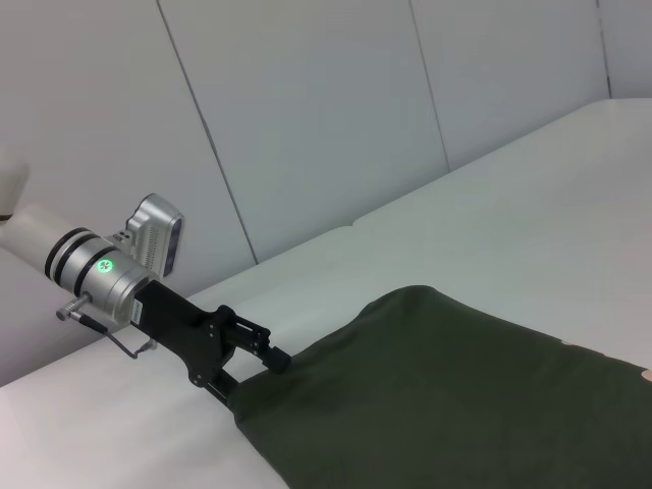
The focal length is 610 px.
How far is the point at (179,281) from me, looking through this camera? Round it.
=> The point at (179,281) is at a depth of 93 cm.
What's the range from the camera to the point at (634,381)? Round it.
=> From the viewpoint of this photo, the point at (634,381) is 43 cm away.
What's the spatial distance between the point at (315,121) and the point at (448,251)? Round it.
=> From the point at (315,121) to the point at (448,251) it is 33 cm.
how far away is the point at (618,33) from the camera in this shot
Round it.
=> The depth of the point at (618,33) is 109 cm.
How far away does the point at (454,403) sit from the point where this was shot? Round it.
=> The scene depth at the point at (454,403) is 47 cm.
Give me the depth of the point at (387,142). Round it.
=> The camera sees the point at (387,142) at a depth of 103 cm.
Measure how far the point at (179,281) and the point at (618,33) are from each other. Round it.
=> The Euclidean distance from the point at (179,281) to the point at (618,33) measures 86 cm.
